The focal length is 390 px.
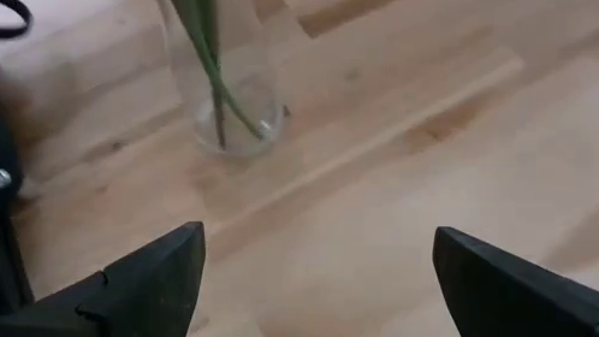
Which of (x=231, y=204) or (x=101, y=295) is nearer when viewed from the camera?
(x=101, y=295)

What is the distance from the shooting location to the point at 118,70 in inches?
10.36

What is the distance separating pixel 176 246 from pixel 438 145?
0.197 metres

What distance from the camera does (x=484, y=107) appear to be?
252mm

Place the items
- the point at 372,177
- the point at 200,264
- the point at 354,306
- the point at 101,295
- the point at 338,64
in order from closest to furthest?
the point at 101,295 → the point at 200,264 → the point at 354,306 → the point at 372,177 → the point at 338,64

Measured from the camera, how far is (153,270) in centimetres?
7.4

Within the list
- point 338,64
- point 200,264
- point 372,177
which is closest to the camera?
point 200,264

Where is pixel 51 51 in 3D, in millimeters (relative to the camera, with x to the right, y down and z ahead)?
(-175, -83, 269)

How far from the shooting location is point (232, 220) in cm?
22.9

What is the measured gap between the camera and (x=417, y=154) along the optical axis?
24.2 centimetres

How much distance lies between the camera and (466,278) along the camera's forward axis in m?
0.091

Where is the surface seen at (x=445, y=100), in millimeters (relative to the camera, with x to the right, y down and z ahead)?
(94, -44, 254)

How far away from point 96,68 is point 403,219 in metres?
0.226

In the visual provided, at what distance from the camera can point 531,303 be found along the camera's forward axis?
70 mm

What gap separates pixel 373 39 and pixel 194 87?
126mm

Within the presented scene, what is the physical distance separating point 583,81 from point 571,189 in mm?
76

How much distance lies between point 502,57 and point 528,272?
0.228m

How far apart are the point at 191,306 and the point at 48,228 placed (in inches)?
7.16

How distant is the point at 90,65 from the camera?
0.868 feet

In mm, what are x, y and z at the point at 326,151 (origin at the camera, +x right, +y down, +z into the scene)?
(17, -11, 243)

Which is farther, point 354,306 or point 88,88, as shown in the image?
point 88,88

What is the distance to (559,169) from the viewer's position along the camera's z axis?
239 millimetres

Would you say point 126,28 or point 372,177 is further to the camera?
point 126,28
